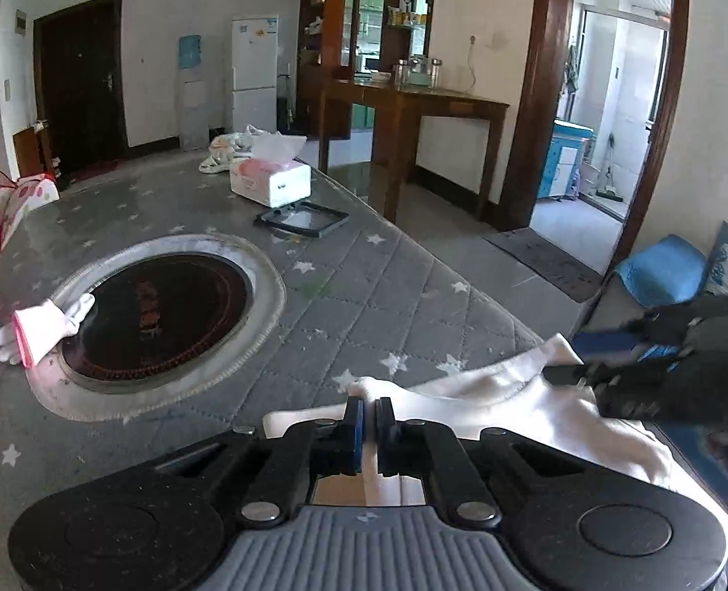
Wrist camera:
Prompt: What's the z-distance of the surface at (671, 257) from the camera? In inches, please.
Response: Depth: 34.2 in.

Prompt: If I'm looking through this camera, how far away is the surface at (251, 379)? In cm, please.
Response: About 28.9 cm.

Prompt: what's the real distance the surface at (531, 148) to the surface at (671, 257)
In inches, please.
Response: 48.9 in or so.

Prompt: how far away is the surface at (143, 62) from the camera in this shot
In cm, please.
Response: The camera is 283.8 cm from the surface at (143, 62).

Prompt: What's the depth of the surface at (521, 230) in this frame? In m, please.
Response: 2.203 m from the camera.

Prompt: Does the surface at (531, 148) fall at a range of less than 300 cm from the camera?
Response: Yes

